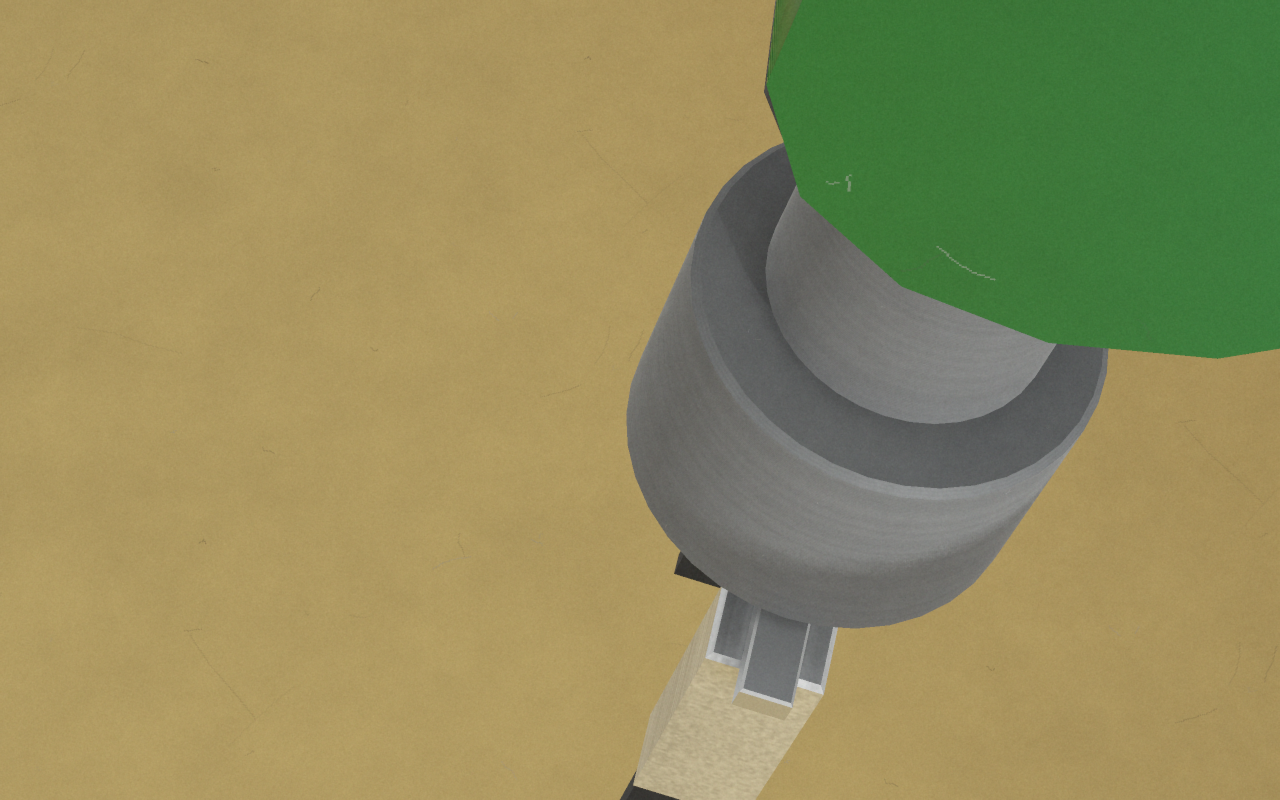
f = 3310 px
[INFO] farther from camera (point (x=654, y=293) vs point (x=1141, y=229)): Point (x=654, y=293)
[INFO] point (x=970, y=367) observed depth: 498 millimetres
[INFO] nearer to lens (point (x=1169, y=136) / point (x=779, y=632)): Point (x=1169, y=136)
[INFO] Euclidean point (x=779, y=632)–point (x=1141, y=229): 154 millimetres
